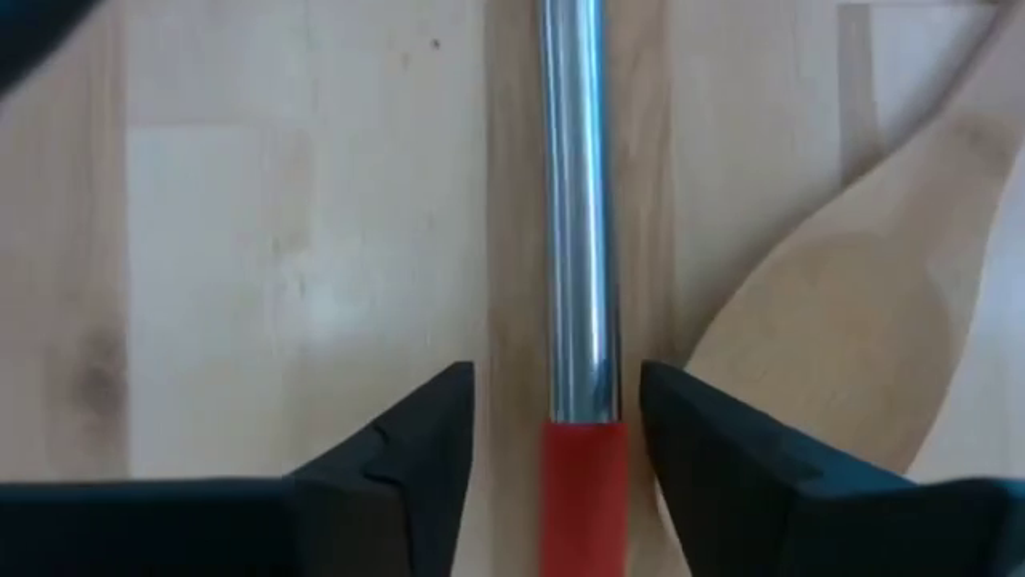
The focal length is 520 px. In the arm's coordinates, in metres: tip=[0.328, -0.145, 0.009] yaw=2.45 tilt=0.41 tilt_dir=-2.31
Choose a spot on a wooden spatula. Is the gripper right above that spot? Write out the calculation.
Wooden spatula: at (833, 321)
Spot straight below the gripper: (563, 383)
Gap right in the picture: about 0.069 m
Gap up in the picture: about 0.013 m
Picture right, in the arm's axes = (cos(yaw), sin(yaw)) = (cos(2.45), sin(2.45)) = (-0.770, 0.638)
Picture up, in the arm's axes = (-sin(yaw), cos(yaw)) = (-0.638, -0.770)
Move = gap right * picture right + gap up * picture up = 0.069 * (-0.770, 0.638) + 0.013 * (-0.638, -0.770) = (-0.061, 0.034) m
Goal = tip + move = (0.328, -0.145) + (-0.061, 0.034) = (0.267, -0.111) m
Distance to move = sqrt((-0.061)^2 + 0.034^2) = 0.070 m
Lined up (within 0.02 m)? 0.070 >= 0.02, so no
